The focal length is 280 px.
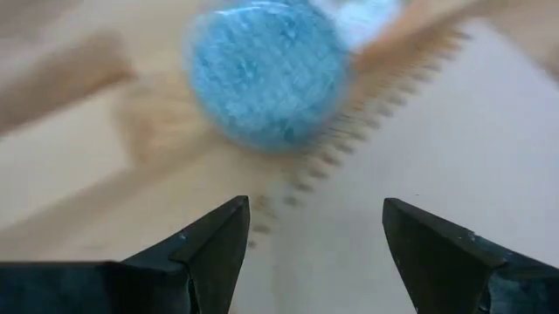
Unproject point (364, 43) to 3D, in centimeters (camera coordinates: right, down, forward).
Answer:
(4.2, -6.0, 14.4)

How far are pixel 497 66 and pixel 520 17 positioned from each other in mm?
36

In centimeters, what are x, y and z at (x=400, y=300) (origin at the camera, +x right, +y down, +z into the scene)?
(5.3, 6.4, 12.7)

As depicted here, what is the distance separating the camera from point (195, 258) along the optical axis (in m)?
0.062

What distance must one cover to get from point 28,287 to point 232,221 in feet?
0.169

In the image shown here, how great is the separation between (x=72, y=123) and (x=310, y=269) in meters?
0.135

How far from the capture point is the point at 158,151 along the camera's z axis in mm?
137

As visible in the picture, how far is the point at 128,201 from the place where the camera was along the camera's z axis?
0.431 feet

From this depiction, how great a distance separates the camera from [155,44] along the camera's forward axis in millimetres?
144

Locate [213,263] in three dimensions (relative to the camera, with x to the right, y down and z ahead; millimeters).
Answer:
(-17, 26, 71)

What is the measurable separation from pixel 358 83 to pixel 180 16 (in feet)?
0.327

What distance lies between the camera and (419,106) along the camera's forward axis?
144mm

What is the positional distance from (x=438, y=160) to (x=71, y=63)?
193mm

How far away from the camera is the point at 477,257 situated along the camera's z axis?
59 millimetres

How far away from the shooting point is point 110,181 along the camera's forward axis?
13.3cm

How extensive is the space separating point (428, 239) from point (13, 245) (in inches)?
6.60

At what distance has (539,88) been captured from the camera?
0.151 metres

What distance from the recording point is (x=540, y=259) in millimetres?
132
